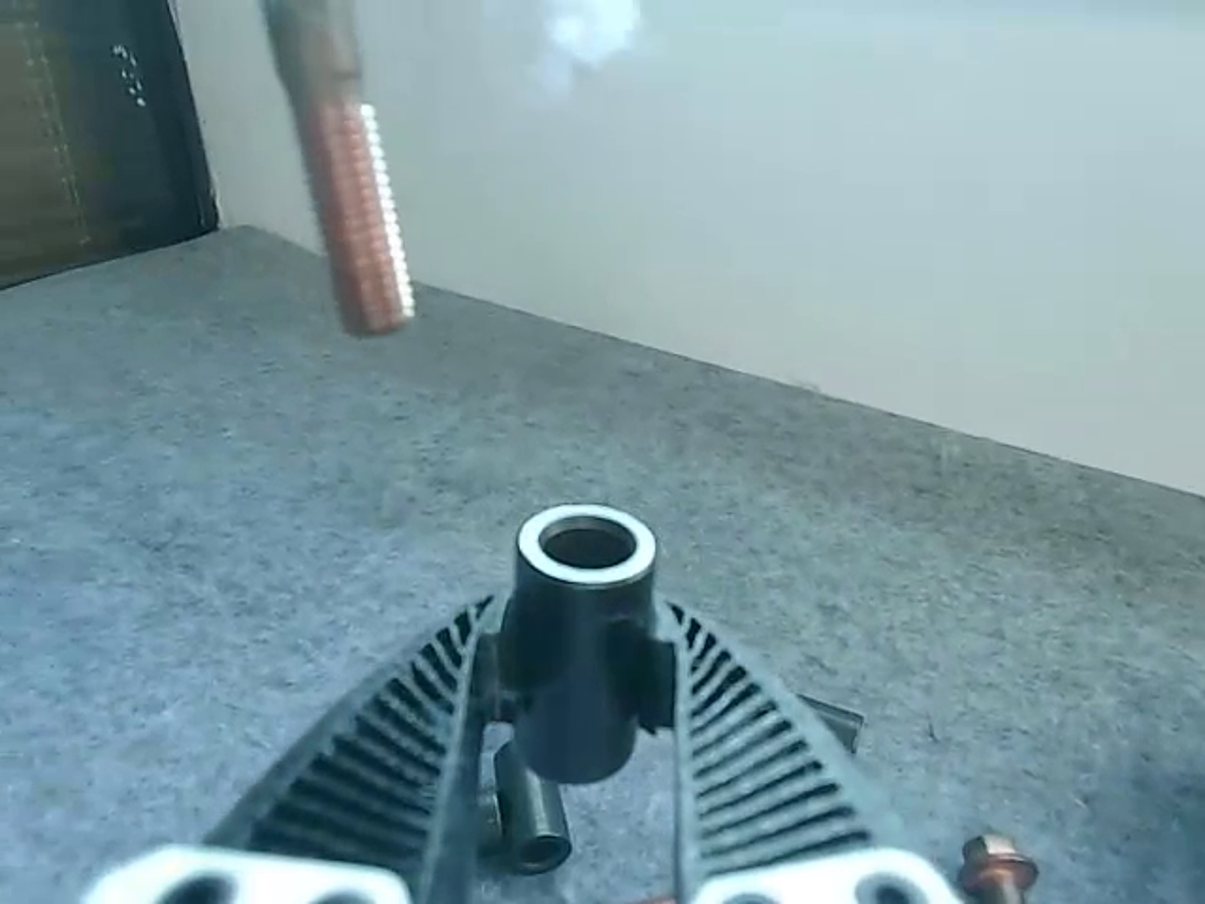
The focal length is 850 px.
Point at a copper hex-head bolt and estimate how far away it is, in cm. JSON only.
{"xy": [998, 874], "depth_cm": 22.6}
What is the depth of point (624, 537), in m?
0.12
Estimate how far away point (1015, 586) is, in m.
0.35
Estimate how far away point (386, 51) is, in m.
0.56
